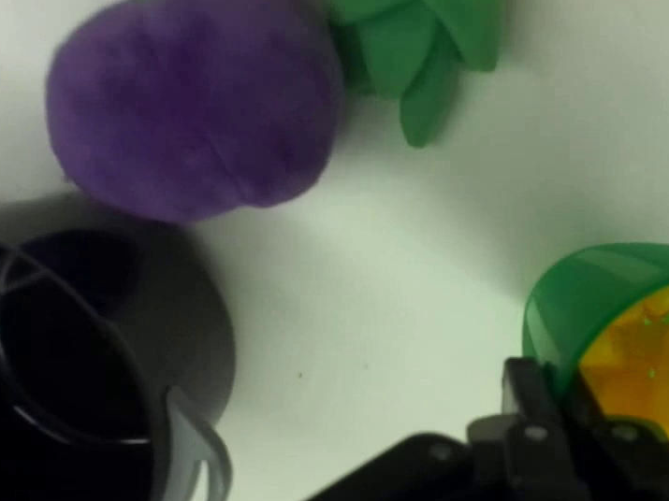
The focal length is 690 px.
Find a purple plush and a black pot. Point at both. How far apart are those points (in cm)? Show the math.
Purple plush: at (195, 78), depth ~ 17.8 cm
Black pot: at (20, 339), depth ~ 26.7 cm
Offset across the image ~ 11.9 cm
Depth offset = 26.7 - 17.8 = 8.9 cm
Straight-line distance = sqrt(offset across the image**2 + depth offset**2) = sqrt(11.9**2 + 8.9**2) = 14.9 cm
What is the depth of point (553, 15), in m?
0.221
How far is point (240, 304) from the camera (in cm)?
26.5
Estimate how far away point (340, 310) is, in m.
0.263
